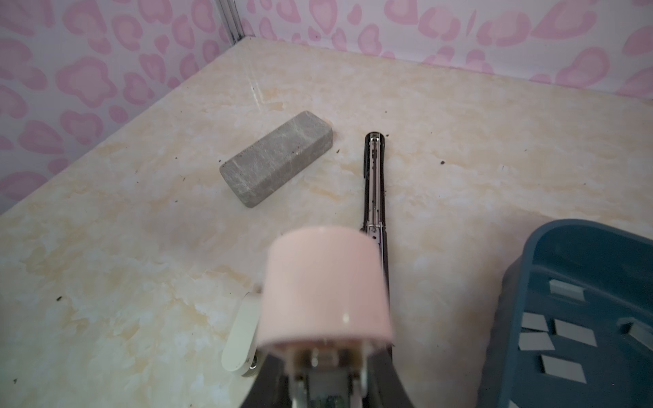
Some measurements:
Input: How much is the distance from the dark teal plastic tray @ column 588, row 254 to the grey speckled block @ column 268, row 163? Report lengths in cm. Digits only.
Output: 33.3
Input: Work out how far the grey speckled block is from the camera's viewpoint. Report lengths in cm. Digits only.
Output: 30.4
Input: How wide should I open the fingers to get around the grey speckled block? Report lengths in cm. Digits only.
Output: 7.1
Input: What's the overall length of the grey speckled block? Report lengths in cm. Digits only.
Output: 15.9
